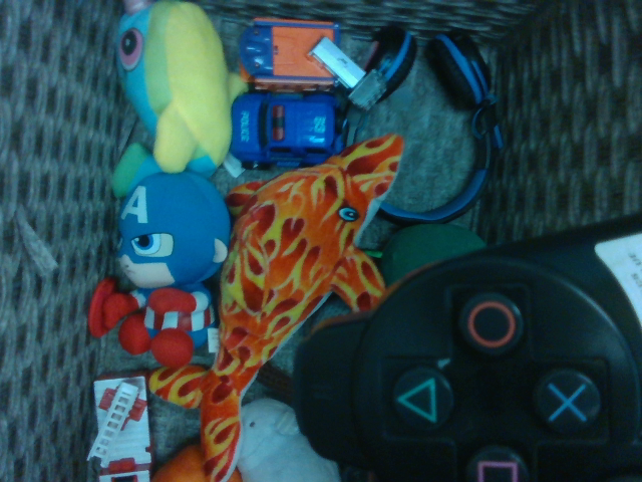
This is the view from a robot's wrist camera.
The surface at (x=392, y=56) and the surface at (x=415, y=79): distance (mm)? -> Roughly 34 mm
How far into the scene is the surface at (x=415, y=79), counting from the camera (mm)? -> Roughly 400 mm
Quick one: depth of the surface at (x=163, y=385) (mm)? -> Roughly 379 mm
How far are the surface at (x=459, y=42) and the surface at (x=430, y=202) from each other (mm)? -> Roughly 101 mm
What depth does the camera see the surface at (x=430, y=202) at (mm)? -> Roughly 407 mm
